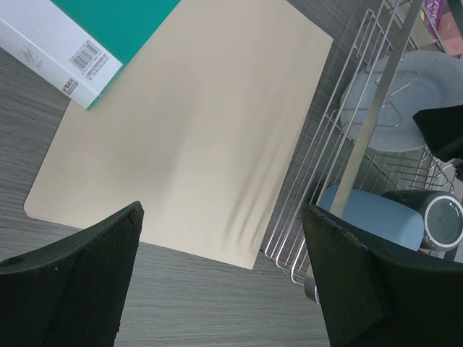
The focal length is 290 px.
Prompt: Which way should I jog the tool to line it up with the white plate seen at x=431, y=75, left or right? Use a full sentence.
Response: Compared with the jaws, the white plate seen at x=431, y=75 is off to the right.

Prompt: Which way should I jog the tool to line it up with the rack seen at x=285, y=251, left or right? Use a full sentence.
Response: Compared with the jaws, the rack seen at x=285, y=251 is off to the right.

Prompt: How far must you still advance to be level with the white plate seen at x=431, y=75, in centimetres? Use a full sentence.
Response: Counting only the direction the gripper points, the white plate seen at x=431, y=75 is ahead of the jaw tips by 22.7 cm.

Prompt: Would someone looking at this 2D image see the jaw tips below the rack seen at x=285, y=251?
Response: No.

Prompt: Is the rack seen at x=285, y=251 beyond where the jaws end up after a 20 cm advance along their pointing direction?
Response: no

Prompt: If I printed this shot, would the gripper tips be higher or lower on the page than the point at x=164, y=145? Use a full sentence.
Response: The gripper tips are lower in the shot.

